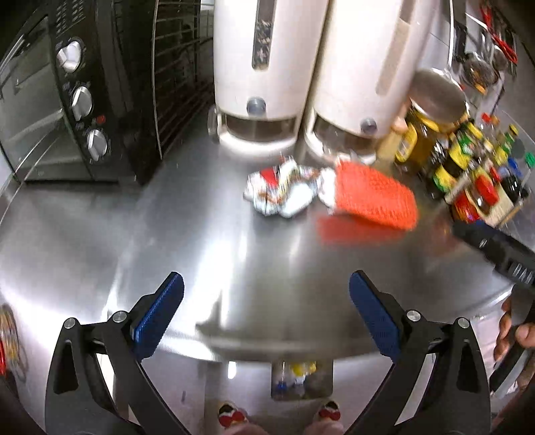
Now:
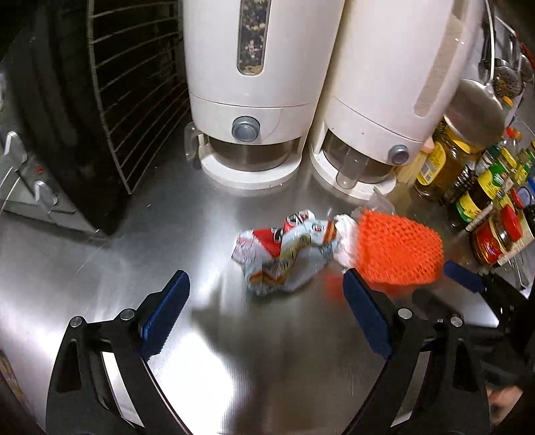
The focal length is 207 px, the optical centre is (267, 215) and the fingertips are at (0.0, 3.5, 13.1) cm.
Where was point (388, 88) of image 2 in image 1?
[356, 78]
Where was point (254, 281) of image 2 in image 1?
[260, 198]
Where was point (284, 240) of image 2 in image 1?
[281, 172]
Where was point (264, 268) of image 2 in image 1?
[267, 191]
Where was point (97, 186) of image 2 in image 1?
[140, 144]
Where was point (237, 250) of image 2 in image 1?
[248, 186]
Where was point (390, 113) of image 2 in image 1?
[358, 95]
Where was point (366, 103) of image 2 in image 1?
[342, 90]
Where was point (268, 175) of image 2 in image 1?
[271, 146]
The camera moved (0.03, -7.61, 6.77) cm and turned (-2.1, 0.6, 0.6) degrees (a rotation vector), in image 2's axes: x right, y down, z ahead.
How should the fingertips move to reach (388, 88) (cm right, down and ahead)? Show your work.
Match in image 1: (356, 78)
Lens distortion: too large to triangulate
Depth by eye ≈ 14.7 cm
Right of the camera ≈ 11.8 cm
Down from the camera ≈ -12.3 cm
Offset = (right, down, depth) - fingertips = (11.8, -12.3, 14.7) - (0.0, 3.5, 13.1) = (11.8, -15.8, 1.6) cm
Between the fingers? no
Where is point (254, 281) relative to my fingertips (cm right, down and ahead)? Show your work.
Match in image 1: (260, 198)
Lens distortion: small
Without the rotation = (260, 198) rotated by (2.1, -0.6, -0.6) degrees = (258, 190)
Parallax in y = 190 - 281 = -91 px
Pixels from centre = 190 - 215 = -25 px
Depth = (focal length × move down - pixels from centre × move ahead) / parallax = (207 × (-7.61) - (-25) × 6.77) / (-91) = (-1575.27 - (-169.25)) / (-91) = -1406.02 / (-91) = 15.5 cm
Right of the camera ≈ -1.1 cm
Down from the camera ≈ 5.1 cm
Offset = (right, down, depth) - fingertips = (-1.1, 5.1, 15.5) - (0.0, 3.5, 13.1) = (-1.1, 1.6, 2.4) cm
Between the fingers? no
